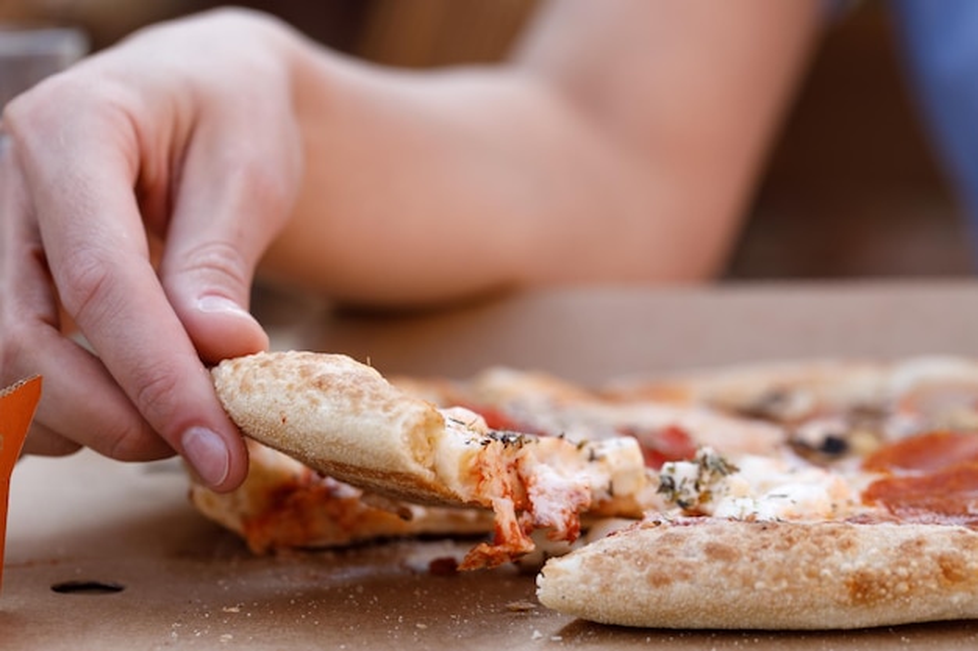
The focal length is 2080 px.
What's the z-distance of the pizza crust at pixel 338,420 from the camera? Answer in mm.
=> 477 mm
How far off is the pizza slice at pixel 431,448 from whoever took this picture? Answer in mm.
=> 480 mm
Can you tell how far pixel 92,205 is from the camera? Answer in mm.
=> 528 mm
Depth to pixel 341,548, please. Answer in mm.
=> 585 mm
